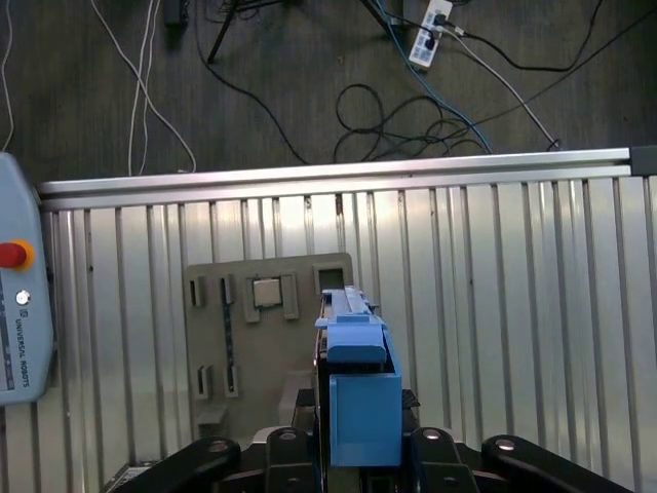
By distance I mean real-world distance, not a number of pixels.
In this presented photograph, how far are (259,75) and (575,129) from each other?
1095 millimetres

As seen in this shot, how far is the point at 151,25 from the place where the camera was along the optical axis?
1.364 m

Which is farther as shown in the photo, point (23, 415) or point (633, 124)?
point (633, 124)

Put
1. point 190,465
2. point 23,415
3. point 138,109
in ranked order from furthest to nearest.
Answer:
point 138,109
point 23,415
point 190,465

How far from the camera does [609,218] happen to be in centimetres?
52.3

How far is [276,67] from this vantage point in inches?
53.78

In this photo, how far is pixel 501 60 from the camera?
4.543 ft

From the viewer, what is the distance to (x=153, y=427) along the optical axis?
1.665 feet

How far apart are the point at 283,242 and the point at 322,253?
51mm

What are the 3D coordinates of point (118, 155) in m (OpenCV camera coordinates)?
(-0.695, -0.320, 1.356)

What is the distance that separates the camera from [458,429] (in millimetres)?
514

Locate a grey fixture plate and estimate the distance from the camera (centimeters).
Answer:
(205,309), 50.3 centimeters

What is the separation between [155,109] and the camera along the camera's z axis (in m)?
1.361

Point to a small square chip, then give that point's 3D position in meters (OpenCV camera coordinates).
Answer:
(268, 293), at (-0.070, 0.051, 0.496)

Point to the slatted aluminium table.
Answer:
(493, 289)

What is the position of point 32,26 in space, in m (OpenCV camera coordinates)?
(-0.990, -0.758, 1.360)

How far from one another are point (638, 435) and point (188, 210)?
0.643m

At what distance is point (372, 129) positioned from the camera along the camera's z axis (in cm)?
136.8

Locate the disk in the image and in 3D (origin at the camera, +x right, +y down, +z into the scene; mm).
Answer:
(355, 396), at (9, 42, 117)

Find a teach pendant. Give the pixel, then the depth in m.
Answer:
[21, 309], 0.470 m

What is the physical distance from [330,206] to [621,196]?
379 mm

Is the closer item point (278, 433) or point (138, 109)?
point (278, 433)
